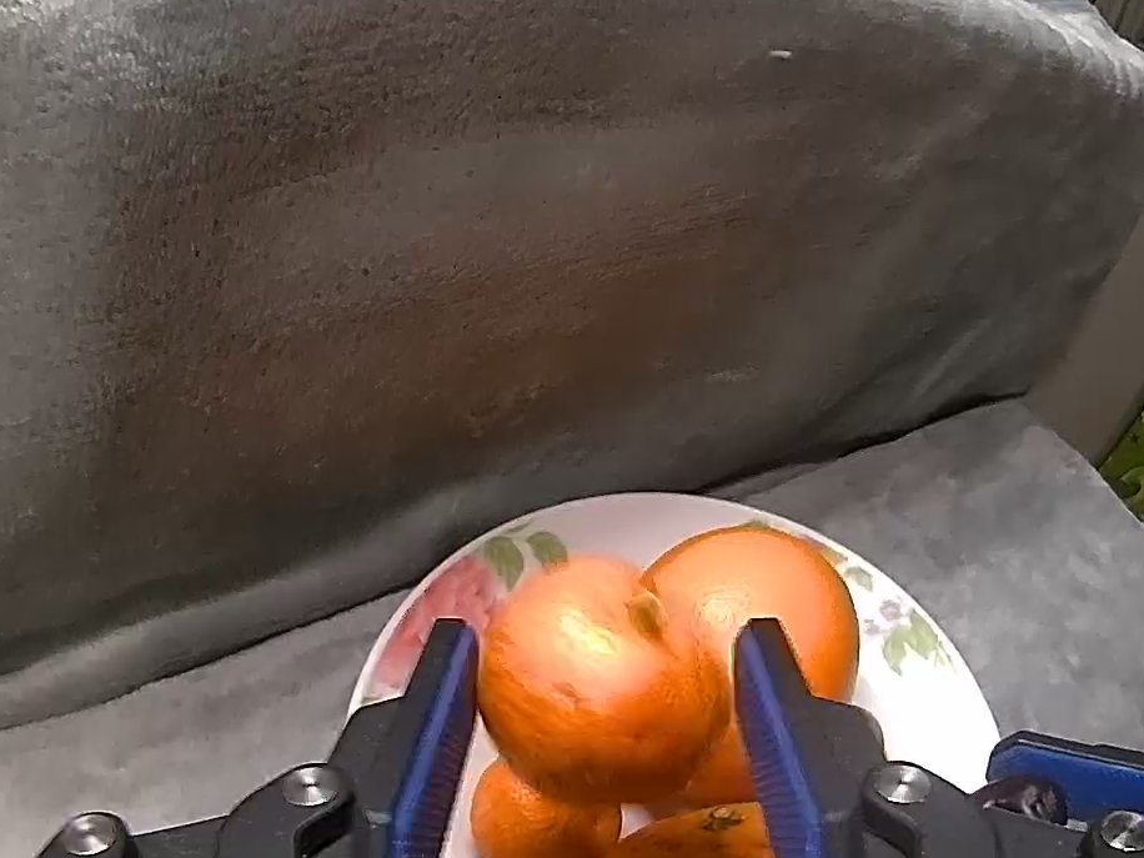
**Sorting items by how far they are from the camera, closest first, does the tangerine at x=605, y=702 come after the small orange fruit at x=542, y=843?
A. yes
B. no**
B

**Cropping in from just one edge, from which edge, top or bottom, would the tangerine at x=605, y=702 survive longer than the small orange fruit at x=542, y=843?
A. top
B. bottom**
B

